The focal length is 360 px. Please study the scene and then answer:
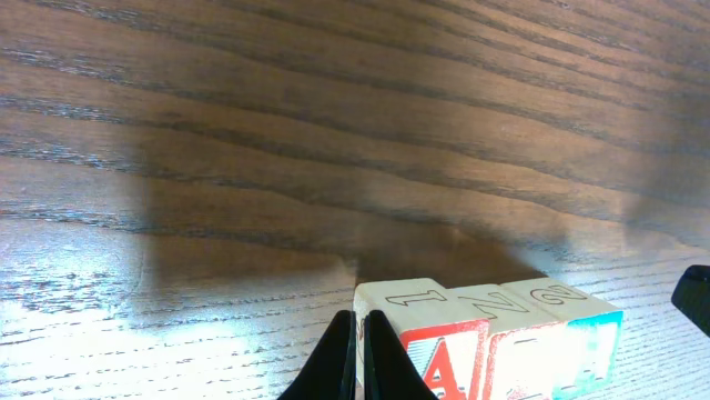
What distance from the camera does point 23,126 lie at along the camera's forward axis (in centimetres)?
7.8

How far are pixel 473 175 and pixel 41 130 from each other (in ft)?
0.395

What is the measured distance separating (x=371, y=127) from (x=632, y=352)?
0.629ft

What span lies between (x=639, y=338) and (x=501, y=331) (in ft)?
0.465

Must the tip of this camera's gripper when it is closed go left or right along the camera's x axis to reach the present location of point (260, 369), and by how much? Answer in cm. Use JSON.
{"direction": "left", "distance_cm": 2.9}

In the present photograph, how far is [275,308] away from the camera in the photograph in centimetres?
10.8

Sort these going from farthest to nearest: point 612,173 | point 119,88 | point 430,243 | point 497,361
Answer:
point 612,173 → point 430,243 → point 497,361 → point 119,88

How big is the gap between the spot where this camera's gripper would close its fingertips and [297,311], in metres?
0.024

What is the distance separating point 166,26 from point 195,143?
0.028 meters

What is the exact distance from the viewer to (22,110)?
7.7 centimetres

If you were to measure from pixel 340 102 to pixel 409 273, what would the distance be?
61 millimetres

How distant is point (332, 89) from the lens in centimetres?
10.2

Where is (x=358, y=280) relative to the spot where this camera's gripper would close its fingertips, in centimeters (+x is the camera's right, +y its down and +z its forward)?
(0.1, -0.8, 2.2)

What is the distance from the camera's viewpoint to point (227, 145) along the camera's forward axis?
9.4 cm

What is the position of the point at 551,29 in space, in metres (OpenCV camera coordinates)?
(0.069, -0.061, 0.127)

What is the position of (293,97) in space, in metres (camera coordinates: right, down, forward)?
(-0.018, -0.028, 0.098)

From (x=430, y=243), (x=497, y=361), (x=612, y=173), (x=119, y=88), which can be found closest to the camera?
(x=119, y=88)

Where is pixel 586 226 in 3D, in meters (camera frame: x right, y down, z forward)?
(0.098, 0.011, 0.154)

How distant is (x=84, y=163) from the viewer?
83 millimetres

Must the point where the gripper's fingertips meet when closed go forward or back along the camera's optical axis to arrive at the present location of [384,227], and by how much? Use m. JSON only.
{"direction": "forward", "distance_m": 0.021}

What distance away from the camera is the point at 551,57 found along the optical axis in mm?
129

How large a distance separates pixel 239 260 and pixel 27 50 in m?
0.066

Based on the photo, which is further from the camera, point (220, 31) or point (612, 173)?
point (612, 173)

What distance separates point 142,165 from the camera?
8.8cm

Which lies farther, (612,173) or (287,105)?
(612,173)

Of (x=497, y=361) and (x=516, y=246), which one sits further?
(x=516, y=246)

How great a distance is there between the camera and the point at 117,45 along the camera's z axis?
8.1 cm
